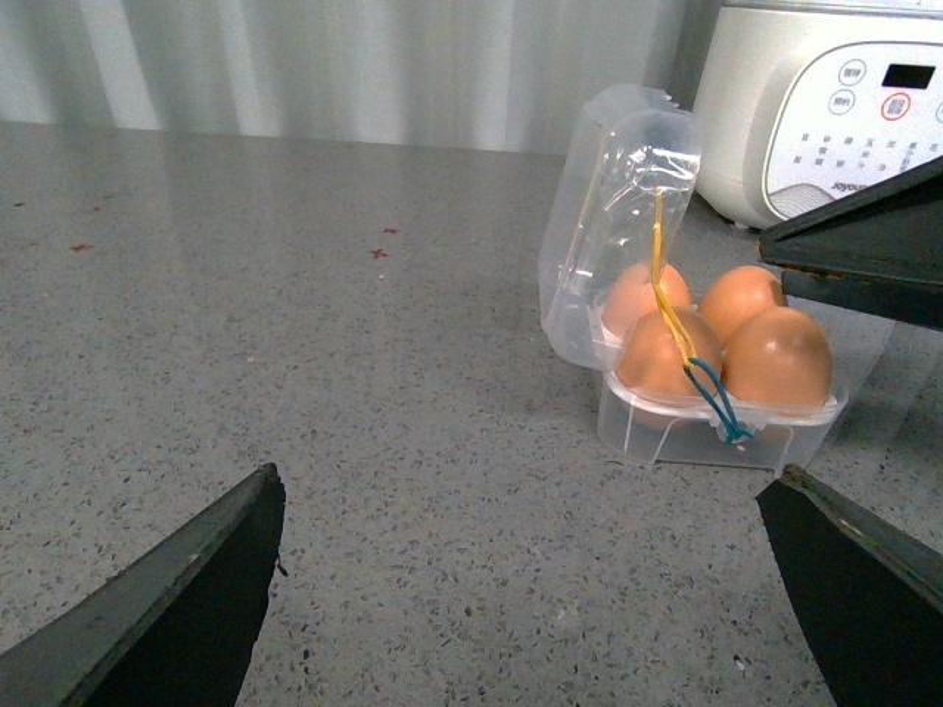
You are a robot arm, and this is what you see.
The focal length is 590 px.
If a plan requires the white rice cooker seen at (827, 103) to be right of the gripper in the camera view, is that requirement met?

yes

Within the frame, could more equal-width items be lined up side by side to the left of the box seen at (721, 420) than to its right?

yes

